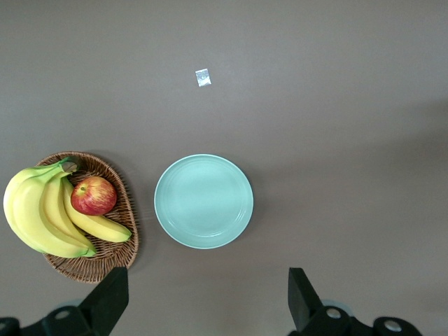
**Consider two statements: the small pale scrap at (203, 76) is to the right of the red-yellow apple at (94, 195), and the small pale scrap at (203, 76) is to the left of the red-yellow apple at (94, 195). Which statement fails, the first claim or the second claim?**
The second claim.

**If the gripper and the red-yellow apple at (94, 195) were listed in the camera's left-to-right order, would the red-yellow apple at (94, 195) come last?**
No.

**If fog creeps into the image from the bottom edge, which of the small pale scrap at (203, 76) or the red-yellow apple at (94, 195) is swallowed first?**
The red-yellow apple.

